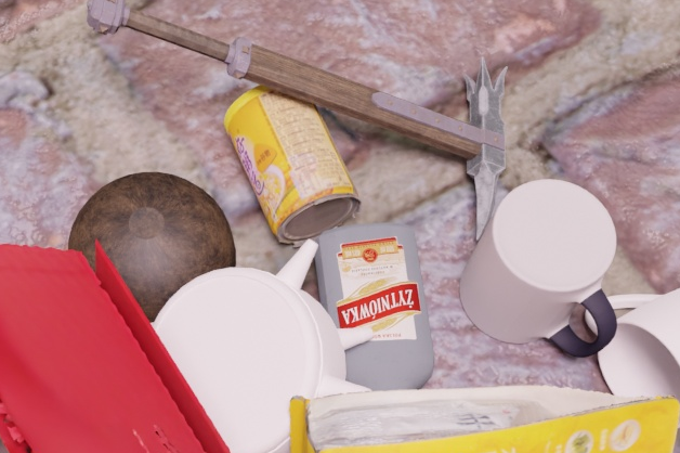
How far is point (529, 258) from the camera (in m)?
0.628
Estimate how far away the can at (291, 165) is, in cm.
71.0
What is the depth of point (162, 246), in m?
0.666
